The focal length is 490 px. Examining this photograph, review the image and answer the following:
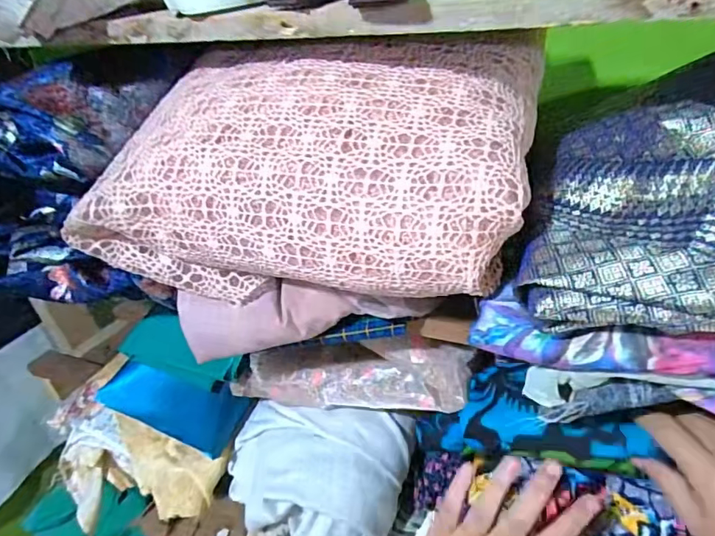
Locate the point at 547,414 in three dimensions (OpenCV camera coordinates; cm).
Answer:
(12.0, 9.3, 30.8)

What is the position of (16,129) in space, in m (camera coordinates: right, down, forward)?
(-0.272, -0.110, 0.400)

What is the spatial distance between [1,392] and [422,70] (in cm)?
87.4

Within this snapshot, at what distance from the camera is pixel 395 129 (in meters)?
0.29

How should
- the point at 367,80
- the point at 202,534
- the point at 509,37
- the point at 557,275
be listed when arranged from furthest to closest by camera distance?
the point at 202,534
the point at 509,37
the point at 367,80
the point at 557,275

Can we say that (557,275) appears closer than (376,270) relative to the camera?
Yes

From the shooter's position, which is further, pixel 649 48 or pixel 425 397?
pixel 649 48

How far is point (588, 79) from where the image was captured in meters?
0.57

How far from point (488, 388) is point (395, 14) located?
0.28m

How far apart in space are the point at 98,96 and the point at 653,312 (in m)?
0.43

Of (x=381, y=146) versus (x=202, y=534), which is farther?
(x=202, y=534)

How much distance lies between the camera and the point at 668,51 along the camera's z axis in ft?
1.68

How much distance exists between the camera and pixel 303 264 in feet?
1.04

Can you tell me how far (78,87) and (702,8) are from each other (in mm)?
436

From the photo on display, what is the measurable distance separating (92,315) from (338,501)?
2.069ft

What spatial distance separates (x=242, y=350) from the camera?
39.3cm

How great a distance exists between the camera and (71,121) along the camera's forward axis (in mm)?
395

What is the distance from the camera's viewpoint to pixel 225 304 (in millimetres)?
384

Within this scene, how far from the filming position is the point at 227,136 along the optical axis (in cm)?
32.2

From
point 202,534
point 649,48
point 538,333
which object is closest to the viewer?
point 538,333

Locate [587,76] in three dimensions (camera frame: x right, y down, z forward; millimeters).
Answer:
(268, -223, 567)

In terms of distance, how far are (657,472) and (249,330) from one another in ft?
0.99

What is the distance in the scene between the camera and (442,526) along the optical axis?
34.6cm
